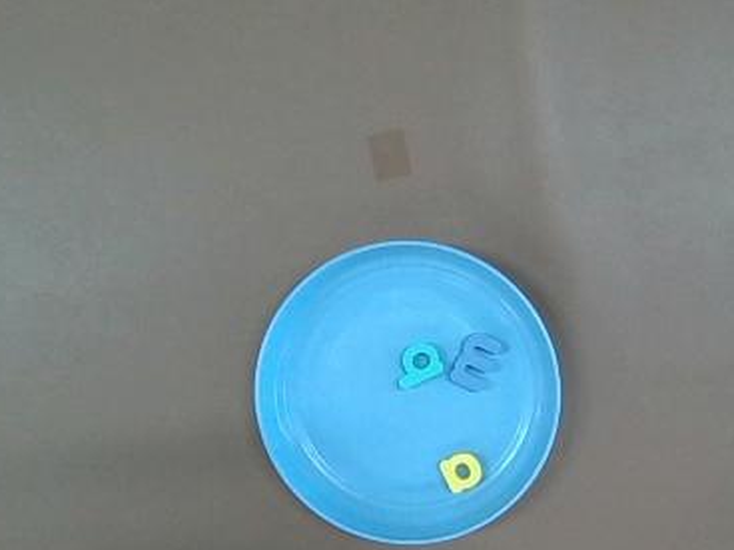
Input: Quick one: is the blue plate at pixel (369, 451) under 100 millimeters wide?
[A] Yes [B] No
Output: B
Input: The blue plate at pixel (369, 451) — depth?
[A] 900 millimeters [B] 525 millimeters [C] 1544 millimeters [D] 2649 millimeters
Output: B
